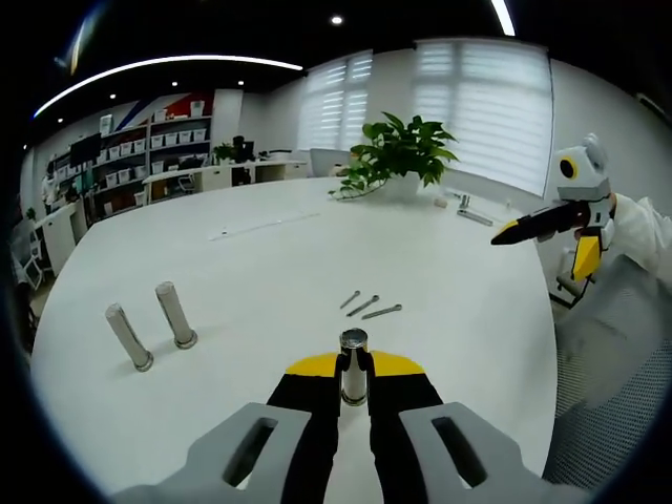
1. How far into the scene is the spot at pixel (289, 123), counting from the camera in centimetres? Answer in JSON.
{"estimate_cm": 369.9}
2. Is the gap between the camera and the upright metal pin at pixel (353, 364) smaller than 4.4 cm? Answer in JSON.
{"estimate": false}
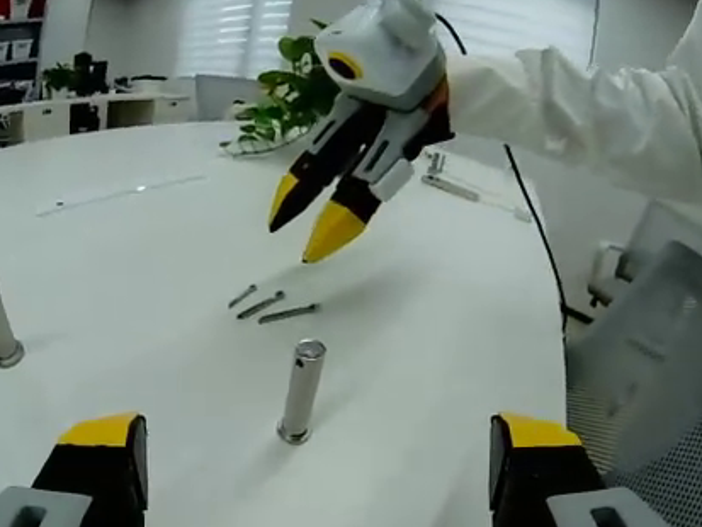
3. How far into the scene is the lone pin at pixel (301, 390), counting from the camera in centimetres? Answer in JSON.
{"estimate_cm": 16.0}
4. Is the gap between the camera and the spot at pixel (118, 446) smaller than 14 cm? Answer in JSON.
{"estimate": true}
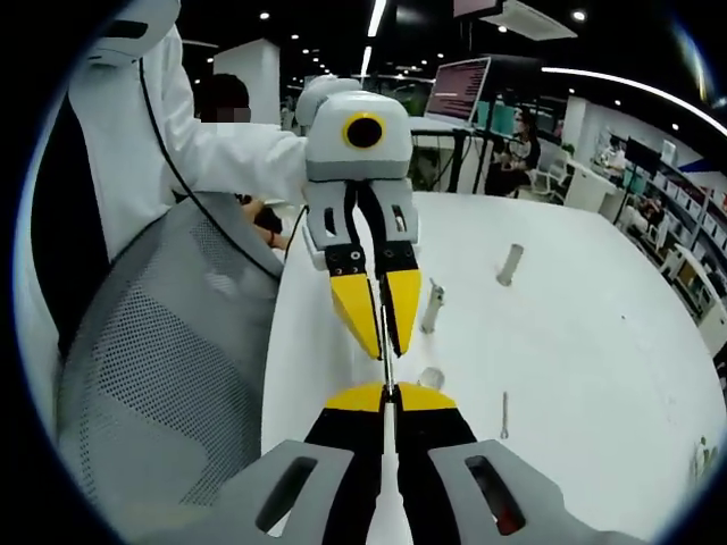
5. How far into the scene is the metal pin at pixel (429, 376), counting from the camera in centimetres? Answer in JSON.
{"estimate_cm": 16.1}
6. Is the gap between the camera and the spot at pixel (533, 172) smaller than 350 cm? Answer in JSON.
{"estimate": true}
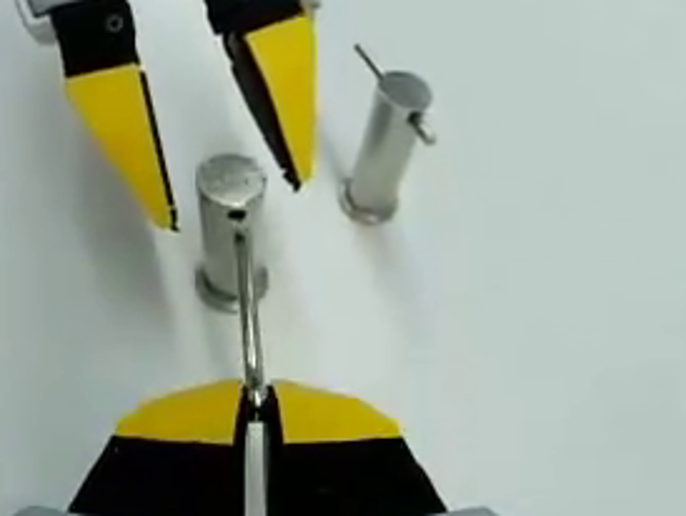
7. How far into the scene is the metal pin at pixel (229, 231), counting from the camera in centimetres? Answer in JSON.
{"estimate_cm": 15.0}
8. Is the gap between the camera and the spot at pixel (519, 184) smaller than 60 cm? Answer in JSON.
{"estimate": true}
